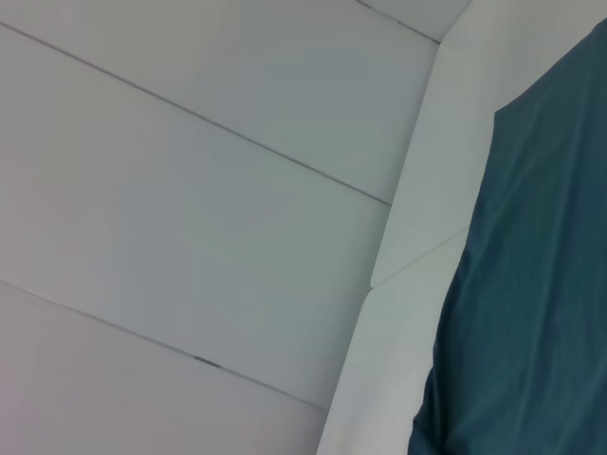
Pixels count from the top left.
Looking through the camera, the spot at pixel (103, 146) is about 1017 millimetres away.
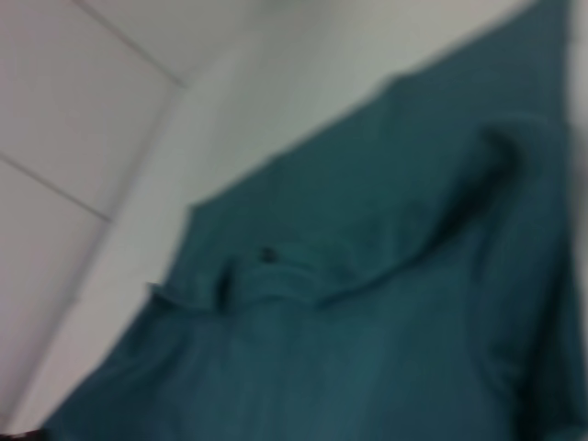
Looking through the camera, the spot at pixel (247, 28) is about 1194 millimetres away.
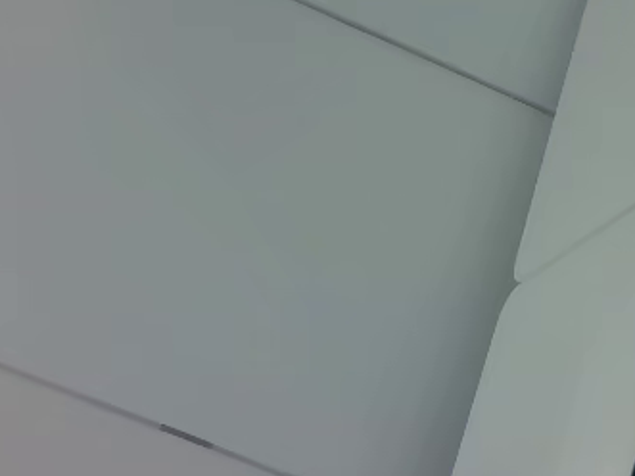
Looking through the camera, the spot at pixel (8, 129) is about 1005 millimetres away.
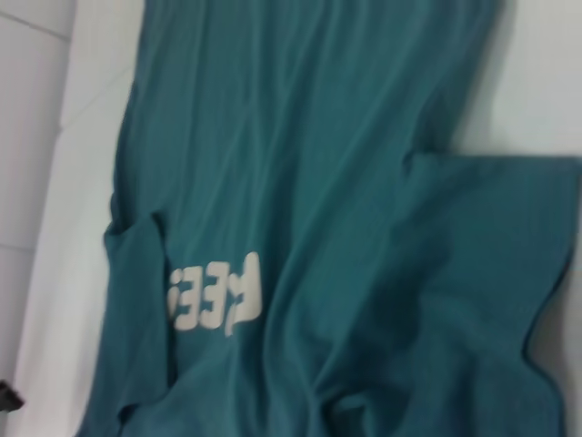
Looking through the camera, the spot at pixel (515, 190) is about 261 millimetres away.
